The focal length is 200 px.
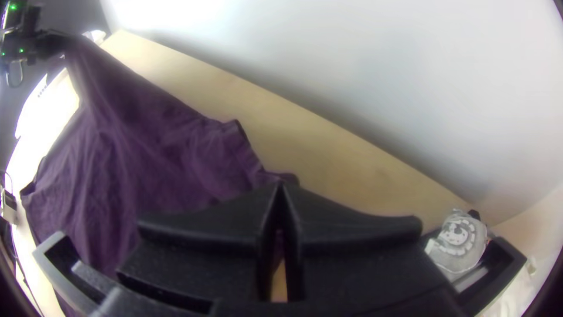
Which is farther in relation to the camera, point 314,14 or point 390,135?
point 390,135

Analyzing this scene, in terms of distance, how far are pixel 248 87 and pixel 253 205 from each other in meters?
0.292

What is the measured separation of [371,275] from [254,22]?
43.6cm

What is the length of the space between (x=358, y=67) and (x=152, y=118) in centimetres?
34.7

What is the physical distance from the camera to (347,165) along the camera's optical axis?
267 millimetres

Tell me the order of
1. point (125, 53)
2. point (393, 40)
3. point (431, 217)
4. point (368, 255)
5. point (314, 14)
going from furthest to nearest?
point (125, 53) > point (314, 14) > point (393, 40) > point (431, 217) > point (368, 255)

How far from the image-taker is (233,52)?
0.466 metres

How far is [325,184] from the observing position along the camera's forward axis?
0.249 m

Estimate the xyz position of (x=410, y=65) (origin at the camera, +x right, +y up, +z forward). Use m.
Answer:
(0.211, 0.113, 0.267)

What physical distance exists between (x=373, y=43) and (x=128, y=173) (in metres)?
0.420

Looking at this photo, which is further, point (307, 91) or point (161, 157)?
point (307, 91)

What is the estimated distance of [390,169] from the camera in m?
0.267

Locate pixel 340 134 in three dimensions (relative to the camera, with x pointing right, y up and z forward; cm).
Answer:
(8.8, 0.1, 29.5)

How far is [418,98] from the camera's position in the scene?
0.298 metres

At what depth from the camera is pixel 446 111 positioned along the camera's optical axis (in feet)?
0.905

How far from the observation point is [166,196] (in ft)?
0.695

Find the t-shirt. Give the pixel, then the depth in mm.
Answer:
[170,147], 238 mm

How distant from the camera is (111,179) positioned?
0.674ft
